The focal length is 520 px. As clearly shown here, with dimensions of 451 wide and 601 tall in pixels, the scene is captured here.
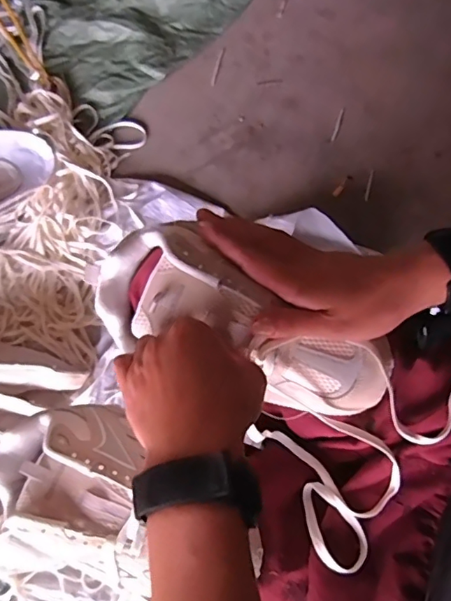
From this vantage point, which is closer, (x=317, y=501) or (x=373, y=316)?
(x=373, y=316)

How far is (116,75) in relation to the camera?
105.8 cm

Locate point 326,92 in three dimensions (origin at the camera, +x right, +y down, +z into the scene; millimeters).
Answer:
(201, -403, 1031)

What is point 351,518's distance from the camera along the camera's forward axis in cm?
42.0

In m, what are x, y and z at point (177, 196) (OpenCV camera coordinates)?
(-0.087, -0.190, 0.981)

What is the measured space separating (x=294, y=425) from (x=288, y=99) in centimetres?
77.4

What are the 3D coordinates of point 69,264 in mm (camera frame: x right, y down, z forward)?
(-279, -62, 958)

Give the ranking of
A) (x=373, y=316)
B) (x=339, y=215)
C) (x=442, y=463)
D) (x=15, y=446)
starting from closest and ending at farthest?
(x=373, y=316) < (x=442, y=463) < (x=15, y=446) < (x=339, y=215)

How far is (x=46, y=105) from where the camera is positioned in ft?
3.35

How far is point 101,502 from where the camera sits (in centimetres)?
41.9

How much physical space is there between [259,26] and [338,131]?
28.5cm

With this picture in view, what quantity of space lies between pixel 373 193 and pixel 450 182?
15.2 centimetres

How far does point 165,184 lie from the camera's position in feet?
3.24

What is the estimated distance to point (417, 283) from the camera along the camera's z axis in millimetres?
357

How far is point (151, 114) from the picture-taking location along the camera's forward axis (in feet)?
3.45

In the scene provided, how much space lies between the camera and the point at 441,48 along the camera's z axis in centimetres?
105.4

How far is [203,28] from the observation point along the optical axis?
3.581 ft

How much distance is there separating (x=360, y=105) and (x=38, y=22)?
0.67 meters

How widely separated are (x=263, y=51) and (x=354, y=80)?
0.20 metres

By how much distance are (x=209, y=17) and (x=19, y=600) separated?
3.724 ft

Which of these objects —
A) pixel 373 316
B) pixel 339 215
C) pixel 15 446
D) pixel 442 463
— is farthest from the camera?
pixel 339 215

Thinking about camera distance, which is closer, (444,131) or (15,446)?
(15,446)

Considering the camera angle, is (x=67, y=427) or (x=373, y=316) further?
(x=67, y=427)
